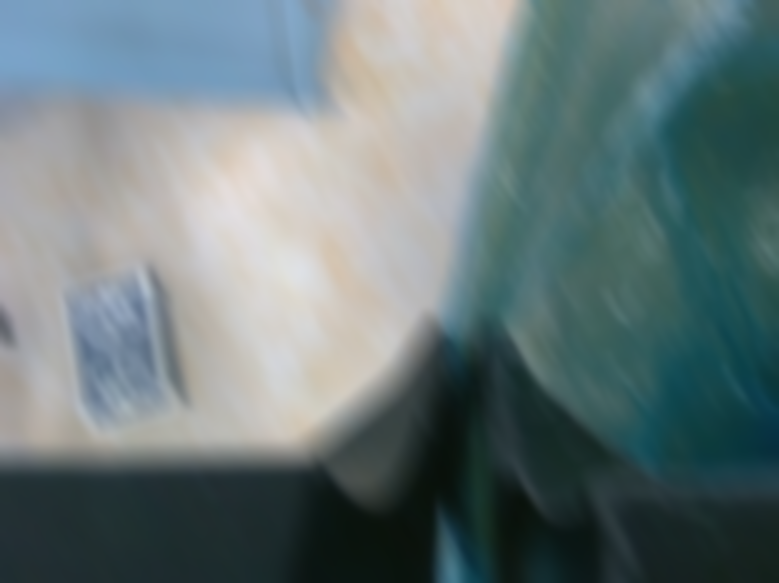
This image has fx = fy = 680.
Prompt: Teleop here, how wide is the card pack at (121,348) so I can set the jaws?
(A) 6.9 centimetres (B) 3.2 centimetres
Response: (A) 6.9 centimetres

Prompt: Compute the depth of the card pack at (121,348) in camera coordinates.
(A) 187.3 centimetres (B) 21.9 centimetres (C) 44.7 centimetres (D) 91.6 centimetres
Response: (C) 44.7 centimetres

